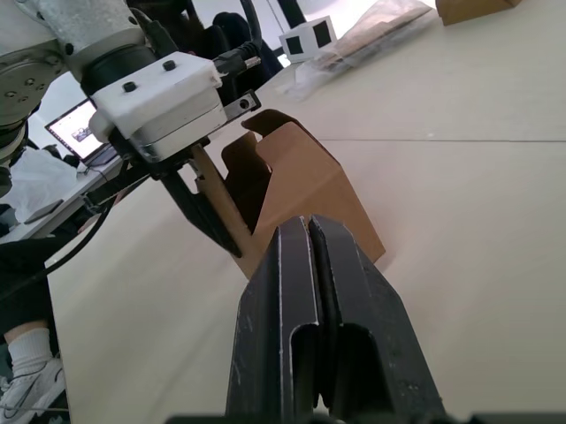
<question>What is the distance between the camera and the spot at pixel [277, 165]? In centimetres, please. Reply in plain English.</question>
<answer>Along the camera's viewing axis, the spot at pixel [277, 165] is 20.1cm out.</answer>
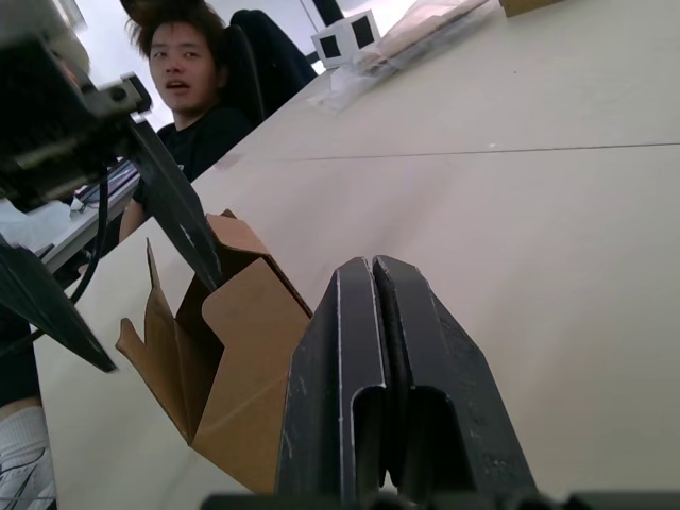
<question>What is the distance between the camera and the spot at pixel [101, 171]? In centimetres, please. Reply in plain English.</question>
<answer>Along the camera's viewing axis, the spot at pixel [101, 171] is 18.4cm out.</answer>
